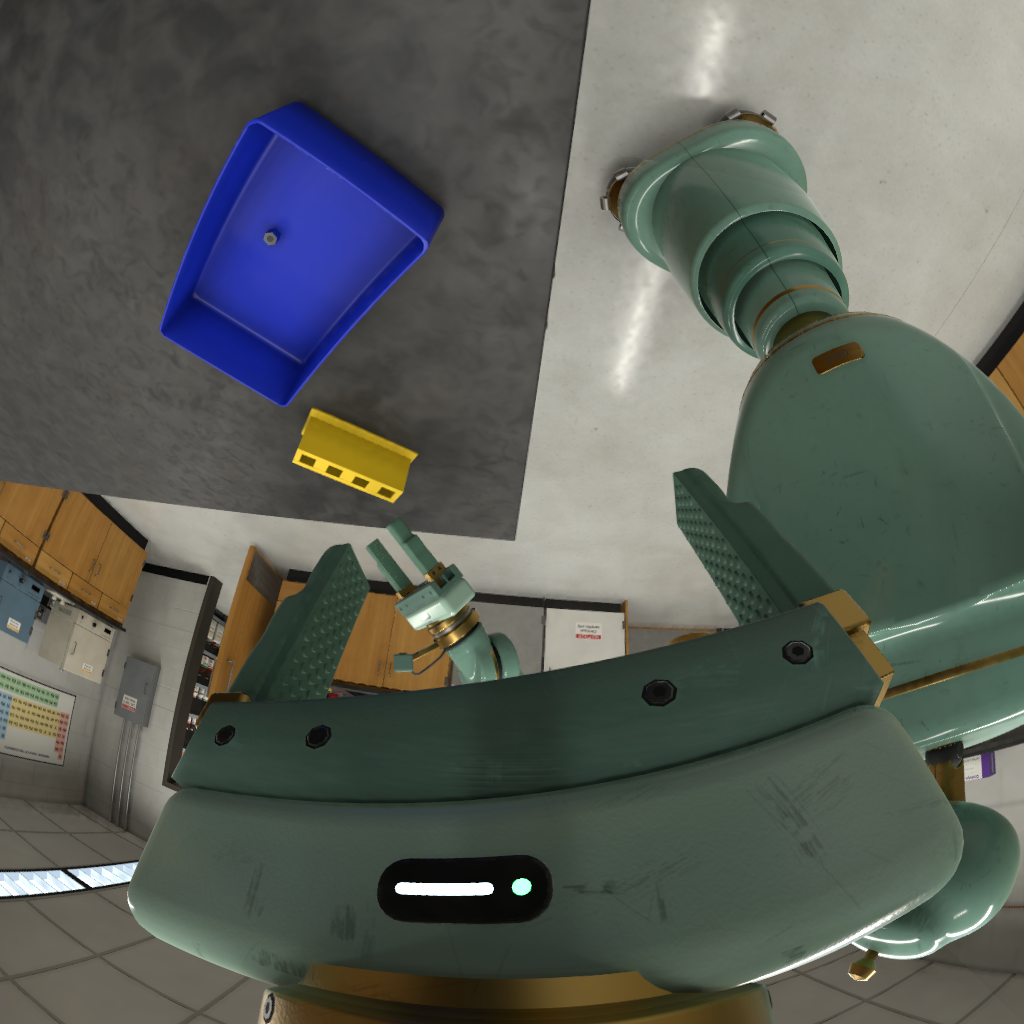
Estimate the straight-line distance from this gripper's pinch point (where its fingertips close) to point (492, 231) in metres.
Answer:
0.311

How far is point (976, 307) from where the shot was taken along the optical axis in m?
0.958

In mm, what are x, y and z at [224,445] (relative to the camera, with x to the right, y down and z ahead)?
(-452, -105, 622)

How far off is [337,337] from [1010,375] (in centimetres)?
214.4

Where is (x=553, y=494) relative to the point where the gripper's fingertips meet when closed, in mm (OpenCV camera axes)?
(206, -94, 2125)

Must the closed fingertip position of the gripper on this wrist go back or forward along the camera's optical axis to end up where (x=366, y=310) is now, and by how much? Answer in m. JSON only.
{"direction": "forward", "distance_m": 0.188}

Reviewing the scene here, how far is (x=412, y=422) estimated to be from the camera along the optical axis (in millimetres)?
564

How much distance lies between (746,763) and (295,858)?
0.180 feet

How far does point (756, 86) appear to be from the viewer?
661 mm

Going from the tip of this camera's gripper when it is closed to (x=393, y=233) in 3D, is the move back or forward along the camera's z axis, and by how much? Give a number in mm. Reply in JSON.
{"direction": "forward", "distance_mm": 189}

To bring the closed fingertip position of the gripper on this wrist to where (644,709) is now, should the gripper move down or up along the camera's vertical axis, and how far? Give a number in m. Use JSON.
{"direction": "down", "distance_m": 0.018}

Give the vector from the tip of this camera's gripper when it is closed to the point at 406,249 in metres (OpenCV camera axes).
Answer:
(-0.093, -0.238, 0.200)

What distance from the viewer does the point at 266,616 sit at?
337.3 centimetres

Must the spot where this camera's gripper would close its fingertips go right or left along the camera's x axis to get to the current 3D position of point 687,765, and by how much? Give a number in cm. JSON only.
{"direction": "right", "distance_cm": 2.1}

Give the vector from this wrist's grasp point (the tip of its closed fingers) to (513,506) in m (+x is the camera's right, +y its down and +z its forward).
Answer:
(0.002, -0.016, 0.565)

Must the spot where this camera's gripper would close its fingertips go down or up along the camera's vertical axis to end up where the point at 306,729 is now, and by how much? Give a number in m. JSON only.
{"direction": "down", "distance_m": 0.027}

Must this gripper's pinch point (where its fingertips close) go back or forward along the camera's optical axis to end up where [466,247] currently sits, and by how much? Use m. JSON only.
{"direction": "forward", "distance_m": 0.204}

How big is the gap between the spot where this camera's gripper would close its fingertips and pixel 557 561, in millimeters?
2810

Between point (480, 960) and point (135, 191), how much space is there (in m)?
0.564

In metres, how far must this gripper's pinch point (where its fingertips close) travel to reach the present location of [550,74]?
0.325
